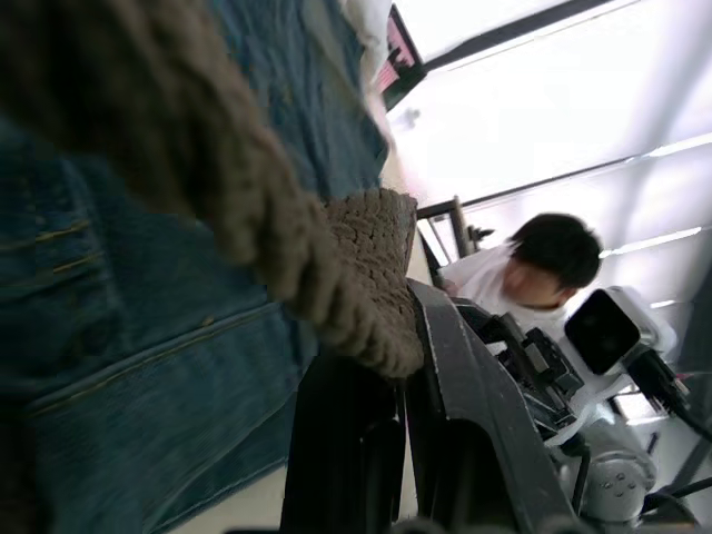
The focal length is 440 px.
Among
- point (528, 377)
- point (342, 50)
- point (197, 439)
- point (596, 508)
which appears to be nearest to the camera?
point (197, 439)

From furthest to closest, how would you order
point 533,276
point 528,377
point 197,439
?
point 533,276, point 528,377, point 197,439

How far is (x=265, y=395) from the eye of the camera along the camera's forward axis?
18.9 centimetres

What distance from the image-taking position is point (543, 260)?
94.7cm

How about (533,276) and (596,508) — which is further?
(533,276)

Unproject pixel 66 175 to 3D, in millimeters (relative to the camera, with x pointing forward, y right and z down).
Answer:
(127, -84, -26)

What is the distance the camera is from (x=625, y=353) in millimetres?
249

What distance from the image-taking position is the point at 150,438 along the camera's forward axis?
134 millimetres

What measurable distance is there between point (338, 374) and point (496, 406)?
0.023 metres

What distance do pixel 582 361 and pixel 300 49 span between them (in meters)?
0.309

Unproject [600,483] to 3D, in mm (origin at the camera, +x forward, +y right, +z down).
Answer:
(316, 181, 160)

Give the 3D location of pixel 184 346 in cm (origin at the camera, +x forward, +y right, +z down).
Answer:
(15.5, -6.0, 2.9)

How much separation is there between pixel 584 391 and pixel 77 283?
26.6 centimetres

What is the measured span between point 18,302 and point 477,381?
11.3 cm

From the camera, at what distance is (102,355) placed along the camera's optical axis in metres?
0.126

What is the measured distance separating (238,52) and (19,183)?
17.3 cm

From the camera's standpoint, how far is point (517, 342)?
27.1 centimetres

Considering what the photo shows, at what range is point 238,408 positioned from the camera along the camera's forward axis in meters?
0.174

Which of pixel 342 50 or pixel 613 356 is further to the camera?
pixel 342 50

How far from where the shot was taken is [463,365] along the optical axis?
0.213ft

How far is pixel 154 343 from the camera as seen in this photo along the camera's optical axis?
144mm

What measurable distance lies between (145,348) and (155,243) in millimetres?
37

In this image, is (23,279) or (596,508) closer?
(23,279)
